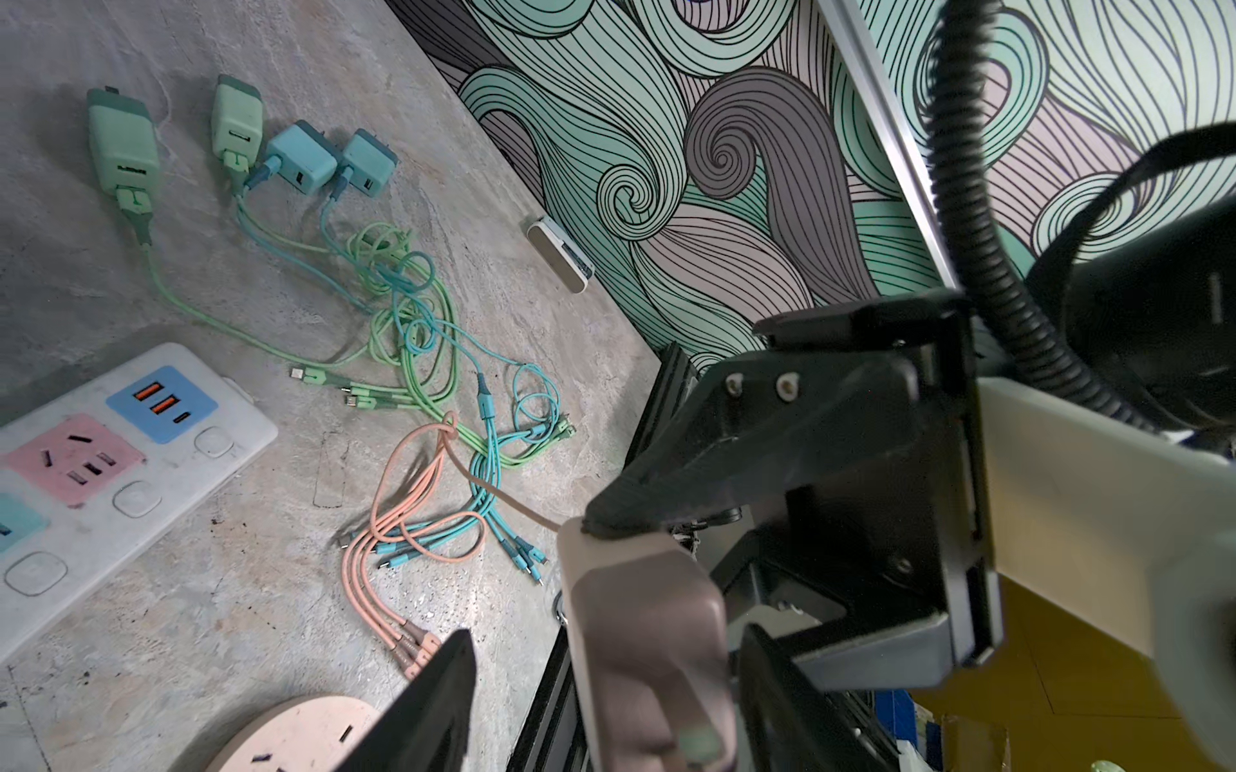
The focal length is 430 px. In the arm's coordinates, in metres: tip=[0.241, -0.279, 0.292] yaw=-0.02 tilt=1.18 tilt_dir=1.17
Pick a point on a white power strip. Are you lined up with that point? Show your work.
White power strip: at (167, 354)
Going straight down, the gripper lands at: (605, 648)
Error right in the image: about -0.125 m
Error up in the image: about 0.153 m
Image right, in the arm's axes = (cos(yaw), sin(yaw)) = (cos(-0.02), sin(-0.02)) = (1.000, -0.020)
Image up, in the arm's axes = (-sin(yaw), cos(yaw)) = (0.020, 1.000)
Move = error right * image right + error up * image up = -0.125 * (1.000, -0.020) + 0.153 * (0.020, 1.000) = (-0.122, 0.155) m
New position = tip + move = (0.241, -0.279) + (-0.122, 0.155) = (0.119, -0.124) m
Distance to move = sqrt((-0.122)^2 + 0.155^2) = 0.197 m
Lined up (within 0.02 m)? 0.197 >= 0.02, so no
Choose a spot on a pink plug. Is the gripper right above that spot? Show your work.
Pink plug: at (641, 634)
Going straight down, the gripper lands at: (605, 648)
Error right in the image: about -0.011 m (measured parallel to the ground, though from here the point appears right of the landing spot)
Error up in the image: about 0.000 m
Image right, in the arm's axes = (cos(yaw), sin(yaw)) = (cos(-0.02), sin(-0.02)) = (1.000, -0.020)
Image up, in the arm's axes = (-sin(yaw), cos(yaw)) = (0.020, 1.000)
Move = error right * image right + error up * image up = -0.011 * (1.000, -0.020) + 0.000 * (0.020, 1.000) = (-0.011, 0.000) m
New position = tip + move = (0.241, -0.279) + (-0.011, 0.000) = (0.230, -0.279) m
Distance to move = sqrt((-0.011)^2 + 0.000^2) = 0.011 m
Lined up (within 0.02 m)? 0.011 < 0.02, so yes
